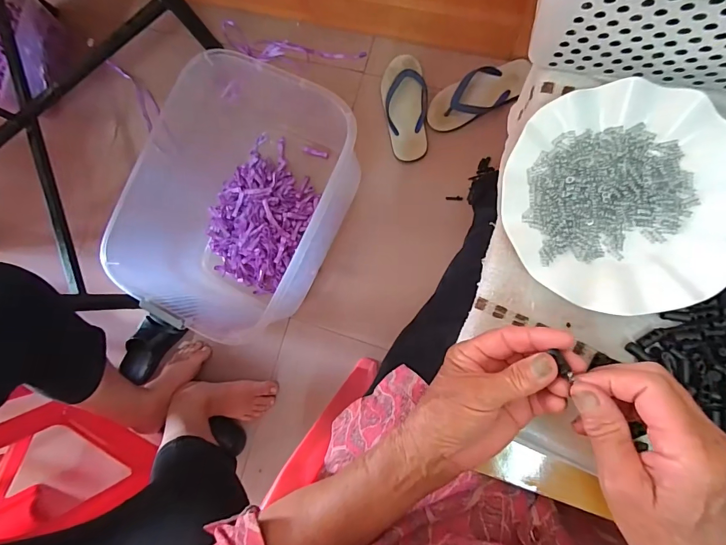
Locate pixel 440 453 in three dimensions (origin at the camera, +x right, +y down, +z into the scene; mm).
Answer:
(57, 133, 279)

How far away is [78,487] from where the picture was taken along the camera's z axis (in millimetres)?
1041

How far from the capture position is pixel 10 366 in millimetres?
549

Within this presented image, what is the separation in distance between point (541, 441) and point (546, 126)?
26.7 cm

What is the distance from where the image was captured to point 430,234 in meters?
0.858

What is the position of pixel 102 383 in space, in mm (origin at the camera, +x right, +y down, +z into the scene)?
(-478, 203, 696)

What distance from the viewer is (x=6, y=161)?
1030mm

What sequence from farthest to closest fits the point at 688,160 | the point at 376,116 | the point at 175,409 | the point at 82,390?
the point at 376,116
the point at 175,409
the point at 82,390
the point at 688,160

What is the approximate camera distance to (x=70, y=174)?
98.4 centimetres

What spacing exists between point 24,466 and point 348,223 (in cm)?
94.6

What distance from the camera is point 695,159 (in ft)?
1.002

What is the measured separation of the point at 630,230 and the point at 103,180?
120.2 centimetres

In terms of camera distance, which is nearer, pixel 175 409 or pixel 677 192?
pixel 677 192

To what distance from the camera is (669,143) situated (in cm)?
31.0

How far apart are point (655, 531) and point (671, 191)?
0.249 meters

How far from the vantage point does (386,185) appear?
0.855m

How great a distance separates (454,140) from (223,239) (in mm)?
572

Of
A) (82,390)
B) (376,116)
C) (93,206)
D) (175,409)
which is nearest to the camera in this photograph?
(82,390)

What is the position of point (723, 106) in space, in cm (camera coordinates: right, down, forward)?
(29.5, -13.6, 31.1)

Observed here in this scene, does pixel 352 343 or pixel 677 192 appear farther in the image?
pixel 352 343

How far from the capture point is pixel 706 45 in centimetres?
26.4

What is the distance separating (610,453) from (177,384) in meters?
0.842

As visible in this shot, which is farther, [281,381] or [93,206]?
[93,206]
